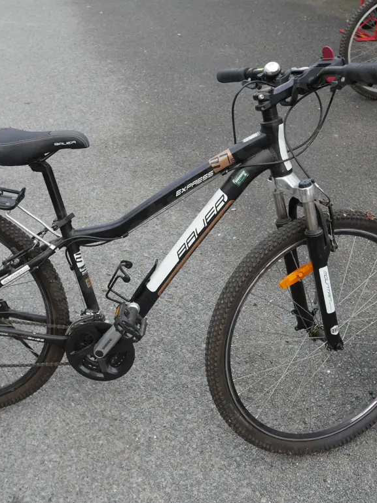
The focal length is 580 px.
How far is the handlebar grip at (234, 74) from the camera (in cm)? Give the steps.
Edges: (216, 77), (253, 74)
True size ≈ 9.8 cm
Size in pixels = √((253 - 216)² + (77 - 74)²) = 37 px
Distance = focal length × true size / size in pixels = 580 × 9.8 / 37 = 153.6 cm
